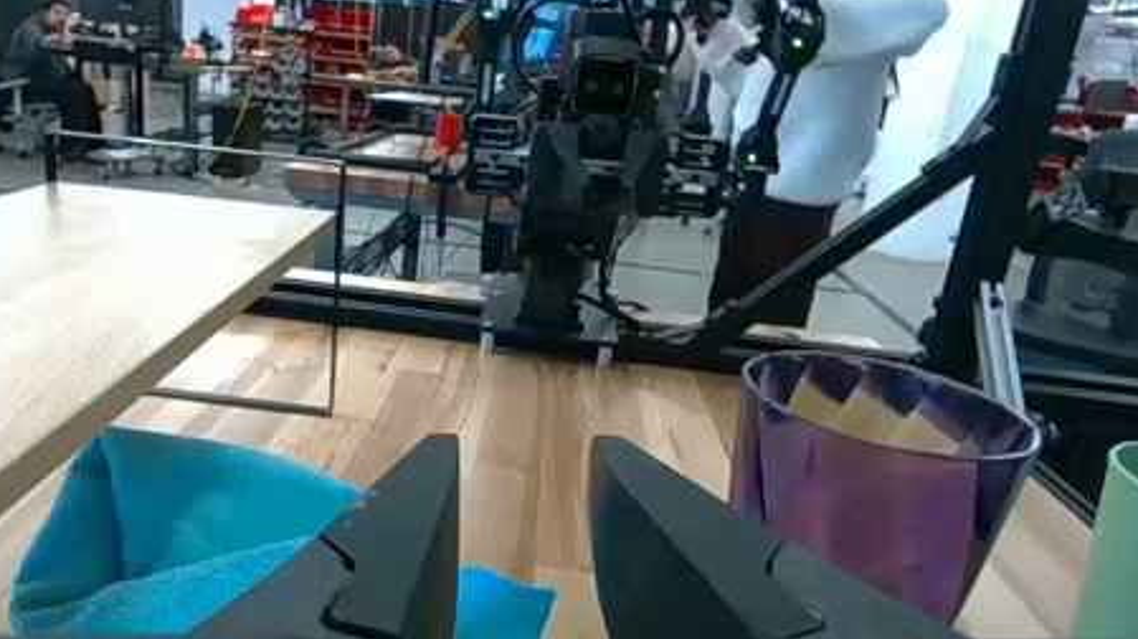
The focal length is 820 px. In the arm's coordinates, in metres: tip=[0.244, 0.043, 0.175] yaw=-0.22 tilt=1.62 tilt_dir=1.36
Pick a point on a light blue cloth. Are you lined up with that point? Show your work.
Light blue cloth: at (206, 569)
Spot straight below the gripper: below the picture
Offset right in the picture ≈ -0.104 m
Offset up in the picture ≈ 0.196 m
Picture right, in the arm's axes = (cos(yaw), sin(yaw)) = (cos(-0.22), sin(-0.22)) = (0.976, -0.218)
Picture up, in the arm's axes = (-sin(yaw), cos(yaw)) = (0.218, 0.976)
Move = offset right * picture right + offset up * picture up = -0.104 * (0.976, -0.218) + 0.196 * (0.218, 0.976) = (-0.059, 0.214) m
Target = tip + move = (0.244, 0.043) + (-0.059, 0.214) = (0.185, 0.257) m
Distance to move = sqrt((-0.059)^2 + 0.214^2) = 0.222 m
Lined up (within 0.02 m)? 0.222 >= 0.02, so no
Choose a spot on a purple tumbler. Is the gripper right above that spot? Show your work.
Purple tumbler: at (883, 480)
Spot straight below the gripper: below the picture
Offset right in the picture ≈ 0.117 m
Offset up in the picture ≈ 0.117 m
Picture right, in the arm's axes = (cos(yaw), sin(yaw)) = (cos(-0.22), sin(-0.22)) = (0.976, -0.218)
Picture up, in the arm's axes = (-sin(yaw), cos(yaw)) = (0.218, 0.976)
Move = offset right * picture right + offset up * picture up = 0.117 * (0.976, -0.218) + 0.117 * (0.218, 0.976) = (0.140, 0.089) m
Target = tip + move = (0.244, 0.043) + (0.140, 0.089) = (0.384, 0.132) m
Distance to move = sqrt(0.140^2 + 0.089^2) = 0.166 m
Lined up (within 0.02 m)? 0.166 >= 0.02, so no
